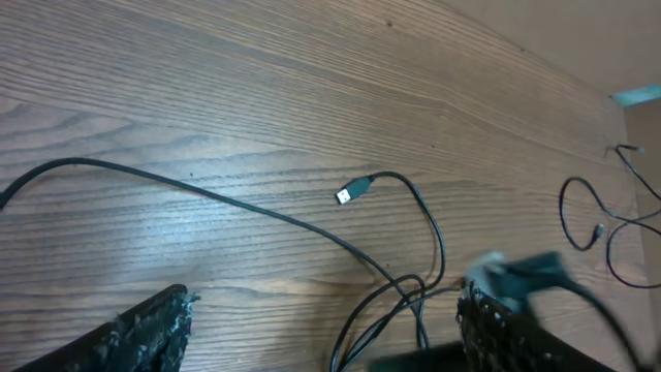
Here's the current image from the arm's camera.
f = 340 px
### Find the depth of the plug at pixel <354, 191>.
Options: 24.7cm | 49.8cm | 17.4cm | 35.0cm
35.0cm

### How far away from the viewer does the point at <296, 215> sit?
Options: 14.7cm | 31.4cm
31.4cm

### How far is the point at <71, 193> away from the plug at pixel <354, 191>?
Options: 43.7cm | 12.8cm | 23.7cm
23.7cm

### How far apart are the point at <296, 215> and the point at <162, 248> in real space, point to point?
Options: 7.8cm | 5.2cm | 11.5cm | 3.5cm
11.5cm

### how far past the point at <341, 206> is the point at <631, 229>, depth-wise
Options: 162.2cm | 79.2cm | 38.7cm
38.7cm

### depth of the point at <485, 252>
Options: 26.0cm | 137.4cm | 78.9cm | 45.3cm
45.3cm

